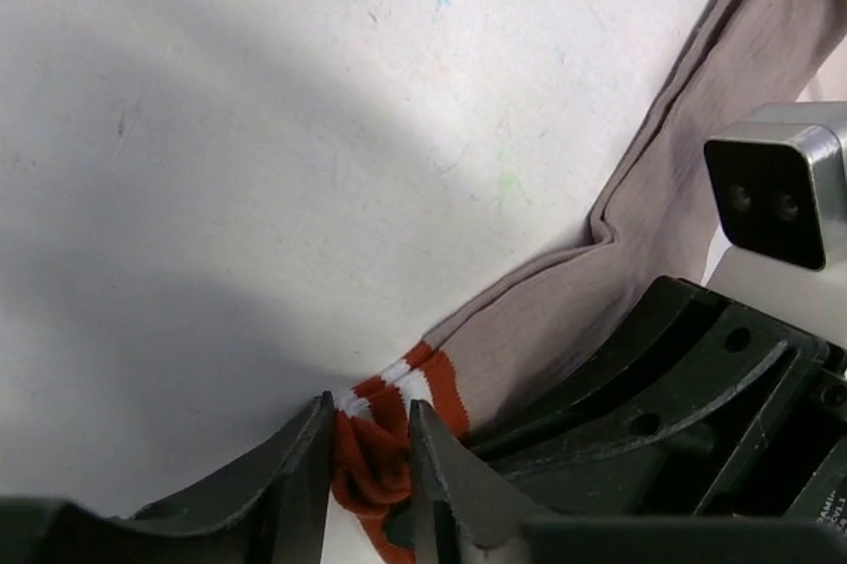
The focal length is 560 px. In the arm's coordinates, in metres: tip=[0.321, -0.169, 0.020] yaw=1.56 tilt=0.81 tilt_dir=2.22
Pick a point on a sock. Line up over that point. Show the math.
Sock: pixel (754, 53)
Where the gripper would land: (351, 397)
Offset right in the picture: about 0.192 m
Offset up in the picture: about 0.095 m
Picture right, in the arm's axes = (cos(yaw), sin(yaw)) = (cos(1.56), sin(1.56)) = (0.011, 1.000)
Picture up, in the arm's axes = (-sin(yaw), cos(yaw)) = (-1.000, 0.011)
Move = offset right * picture right + offset up * picture up = 0.192 * (0.011, 1.000) + 0.095 * (-1.000, 0.011) = (-0.093, 0.193) m
New position = tip + move = (0.321, -0.169) + (-0.093, 0.193) = (0.228, 0.024) m
Distance to move = sqrt((-0.093)^2 + 0.193^2) = 0.214 m
Lined up to begin with (within 0.02 m)? 0.214 >= 0.02, so no
